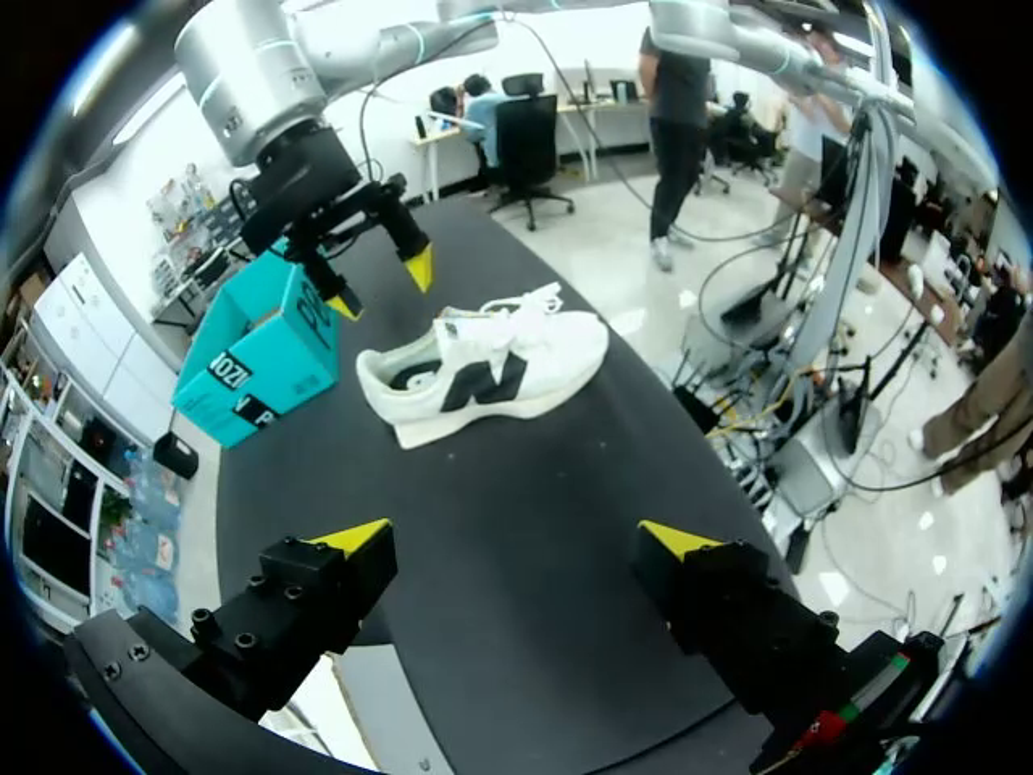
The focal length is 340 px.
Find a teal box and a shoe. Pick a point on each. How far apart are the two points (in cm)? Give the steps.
Teal box: at (263, 354), depth ≈ 38.5 cm
Shoe: at (514, 359), depth ≈ 36.1 cm
Difference in the image plane ≈ 35.7 cm
Depth difference = 38.5 − 36.1 = 2.4 cm
Distance = √(difference in the image plane² + depth difference²) = √(35.7² + 2.4²) = 35.8 cm
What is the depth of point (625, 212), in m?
2.180
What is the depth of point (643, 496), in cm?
31.9
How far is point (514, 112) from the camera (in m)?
1.507
